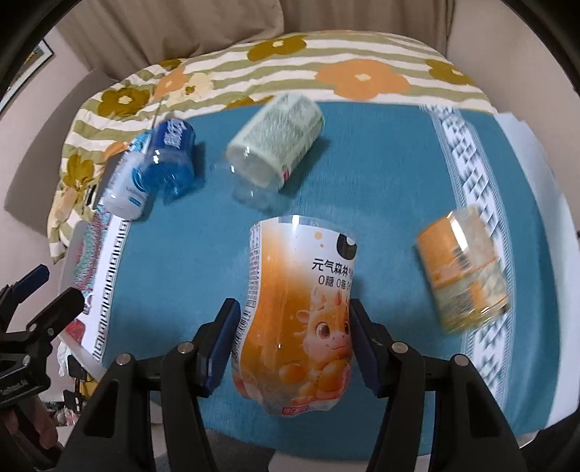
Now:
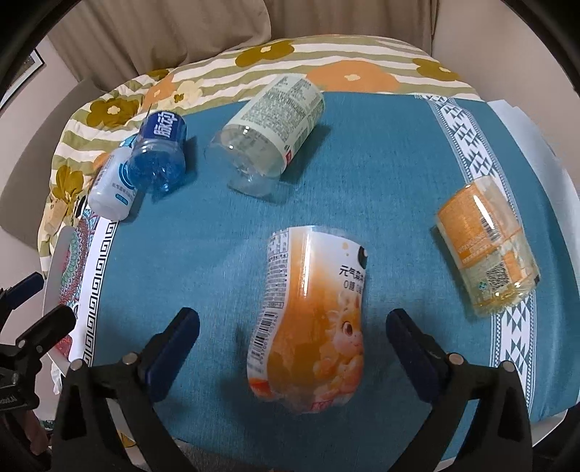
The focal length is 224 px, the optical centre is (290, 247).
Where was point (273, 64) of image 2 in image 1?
[284, 59]
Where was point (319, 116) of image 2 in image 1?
[319, 131]
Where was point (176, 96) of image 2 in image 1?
[187, 88]
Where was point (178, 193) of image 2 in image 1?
[188, 198]
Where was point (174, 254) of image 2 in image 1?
[184, 255]
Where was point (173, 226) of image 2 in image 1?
[183, 229]
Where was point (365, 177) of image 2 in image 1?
[357, 194]
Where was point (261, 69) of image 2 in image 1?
[272, 65]
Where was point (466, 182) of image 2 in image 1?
[456, 202]
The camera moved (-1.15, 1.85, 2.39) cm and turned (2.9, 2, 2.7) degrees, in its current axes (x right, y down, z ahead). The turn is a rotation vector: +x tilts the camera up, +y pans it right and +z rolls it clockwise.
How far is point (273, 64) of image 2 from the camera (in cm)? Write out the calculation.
Match in image 1: (284, 59)
Lens distortion: too large to triangulate
Depth by eye ~ 63.2 cm
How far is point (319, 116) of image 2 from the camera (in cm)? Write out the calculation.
Match in image 1: (319, 131)
Lens distortion: too large to triangulate
Depth by eye ~ 18.2 cm
